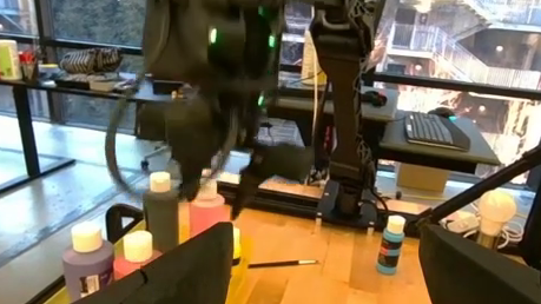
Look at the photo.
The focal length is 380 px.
The spot at pixel (121, 264) is at a depth of 0.4 meters.
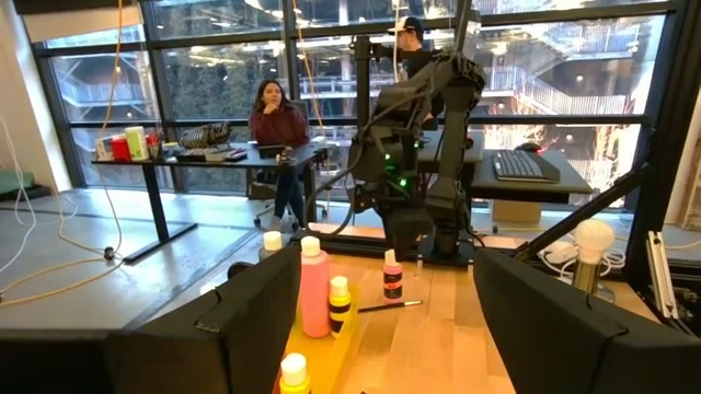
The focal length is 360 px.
The spot at pixel (596, 36) is at a depth of 2.9 meters.
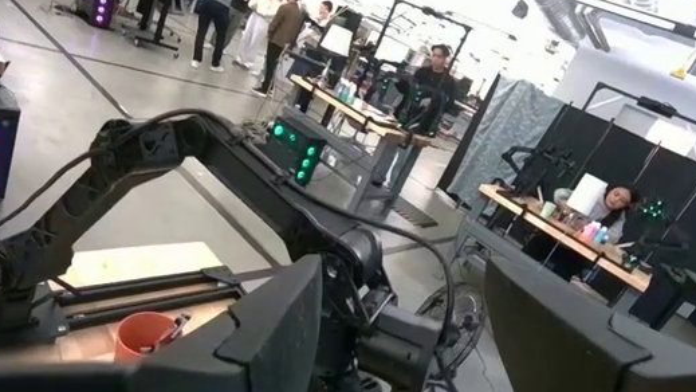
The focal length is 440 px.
The spot at pixel (597, 54) is at a depth of 4.7 meters.
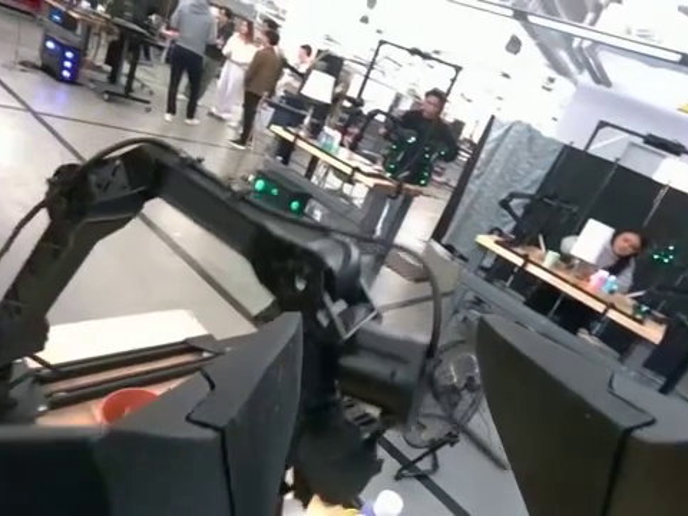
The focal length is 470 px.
The spot at pixel (662, 53) is at a depth of 4.1 meters.
